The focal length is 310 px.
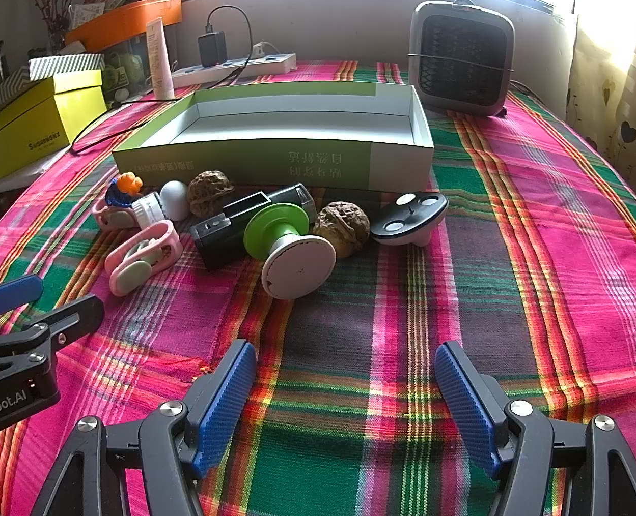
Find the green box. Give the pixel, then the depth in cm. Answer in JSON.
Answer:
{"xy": [295, 164], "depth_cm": 19.4}

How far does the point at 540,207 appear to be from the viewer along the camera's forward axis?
184mm

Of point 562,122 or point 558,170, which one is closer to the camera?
point 558,170

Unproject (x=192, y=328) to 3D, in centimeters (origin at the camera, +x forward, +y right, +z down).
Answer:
(13.5, -5.8, 3.2)

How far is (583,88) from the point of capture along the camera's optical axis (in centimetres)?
43.3

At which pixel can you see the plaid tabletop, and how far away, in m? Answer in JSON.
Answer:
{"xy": [549, 230], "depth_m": 0.166}

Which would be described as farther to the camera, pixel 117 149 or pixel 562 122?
pixel 562 122

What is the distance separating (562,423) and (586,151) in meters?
0.379

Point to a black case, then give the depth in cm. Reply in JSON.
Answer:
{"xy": [240, 224], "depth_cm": 15.3}

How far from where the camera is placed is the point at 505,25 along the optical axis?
21.9cm

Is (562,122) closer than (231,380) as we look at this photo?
No

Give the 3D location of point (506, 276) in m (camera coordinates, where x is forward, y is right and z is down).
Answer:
(0.145, 0.100, 0.009)

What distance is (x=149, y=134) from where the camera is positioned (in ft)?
0.808

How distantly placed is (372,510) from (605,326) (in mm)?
149

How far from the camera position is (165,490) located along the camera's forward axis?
1.77 inches

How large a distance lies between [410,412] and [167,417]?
0.083 m

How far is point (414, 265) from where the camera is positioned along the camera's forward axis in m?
0.154

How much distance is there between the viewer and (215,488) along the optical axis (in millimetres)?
86

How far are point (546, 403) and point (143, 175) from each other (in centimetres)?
29.3

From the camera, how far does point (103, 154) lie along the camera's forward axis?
11.95 inches
